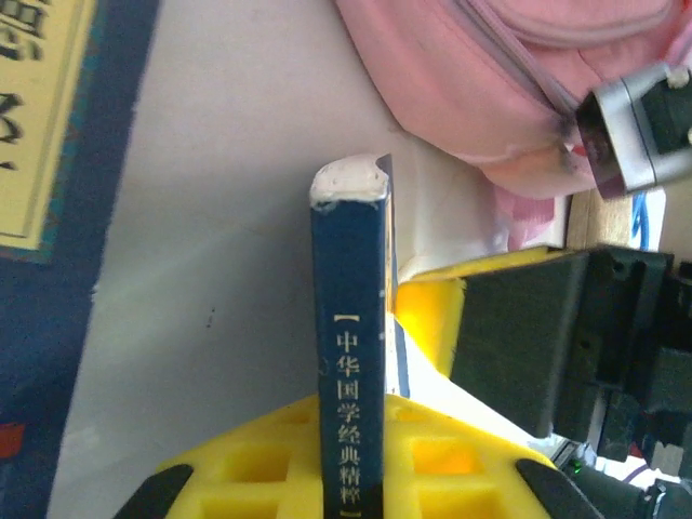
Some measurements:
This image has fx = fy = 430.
[request] Distance of the bag located at (487, 76) from camera < 0.1 m?
[reply] No.
[request] How much distance separates the camera from point (620, 418) (m)?
[reply] 0.131 m.
[request] Does point (44, 448) fall at a range of less than 0.06 m from the camera?
[reply] No.
[request] Estimate the distance between the camera and point (68, 341). [m]
[reply] 0.097 m.
[request] Point (516, 209) is less than 0.1 m from camera, true?
[reply] No.
